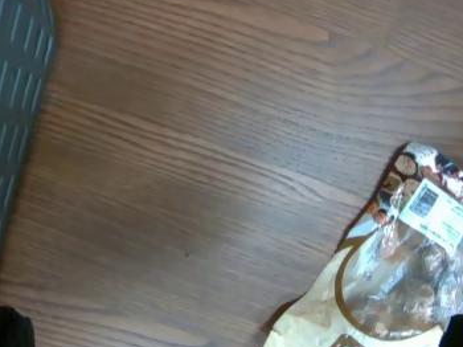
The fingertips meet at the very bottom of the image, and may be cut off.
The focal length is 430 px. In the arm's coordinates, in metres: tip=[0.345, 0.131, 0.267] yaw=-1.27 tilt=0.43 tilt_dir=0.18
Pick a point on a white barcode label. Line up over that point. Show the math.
White barcode label: at (435, 215)
Going straight down, the gripper lands at: (214, 211)
Offset right in the picture ≈ 0.179 m
Offset up in the picture ≈ 0.002 m
Picture right, in the arm's axes = (cos(yaw), sin(yaw)) = (cos(-1.27), sin(-1.27)) = (0.296, -0.955)
Picture up, in the arm's axes = (-sin(yaw), cos(yaw)) = (0.955, 0.296)
Move = offset right × picture right + offset up × picture up = 0.179 × (0.296, -0.955) + 0.002 × (0.955, 0.296) = (0.055, -0.170) m
New position = tip + move = (0.345, 0.131) + (0.055, -0.170) = (0.400, -0.039) m
Distance to move = √(0.055² + (-0.170)²) = 0.179 m
Already lined up (within 0.02 m)? 0.179 ≥ 0.02, so no
